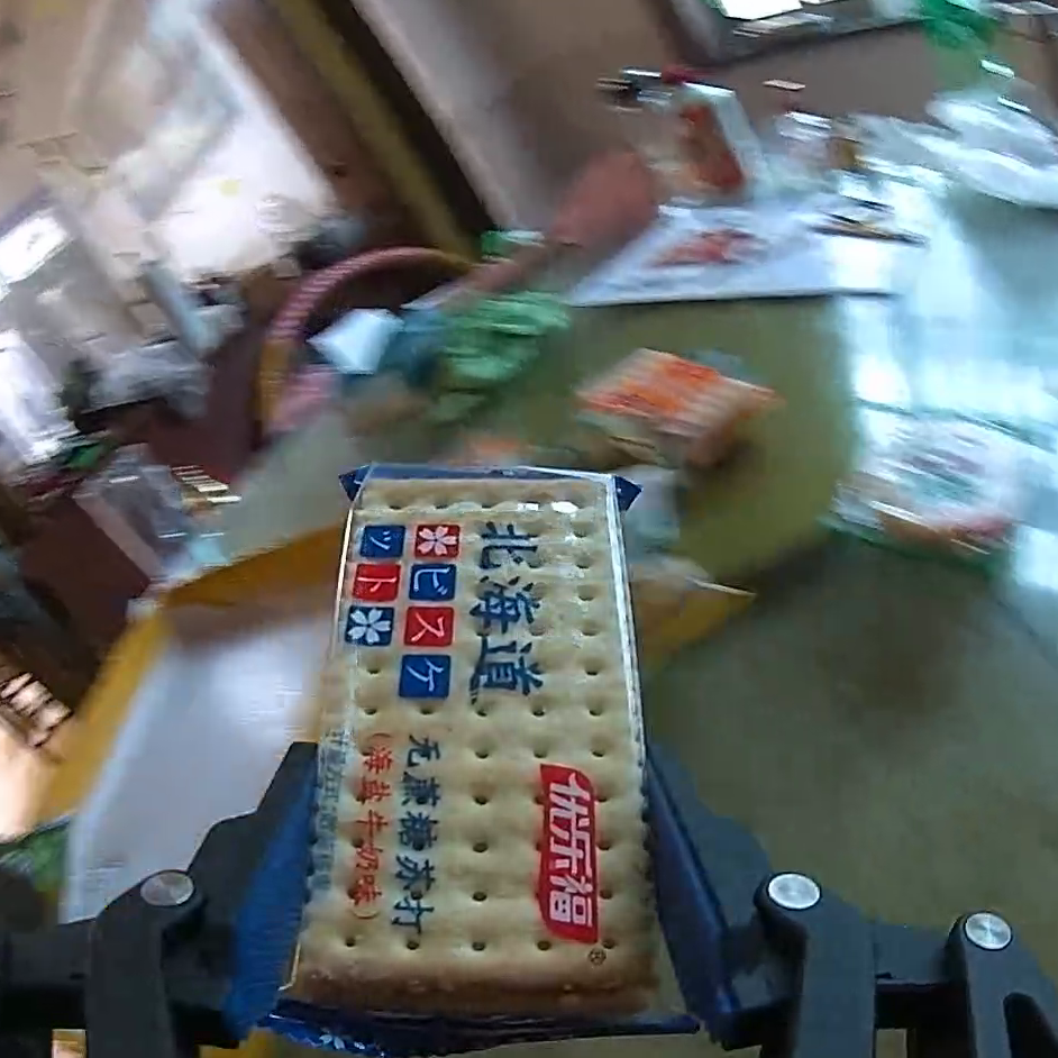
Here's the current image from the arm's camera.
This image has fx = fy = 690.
the cracker pack breadth: 2.2 in.
the table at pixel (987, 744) distance from lens: 7.8 in.
spatial distance the table to the cracker pack at pixel (482, 721): 8.2 in.
the cracker pack depth value: 4.4 in.
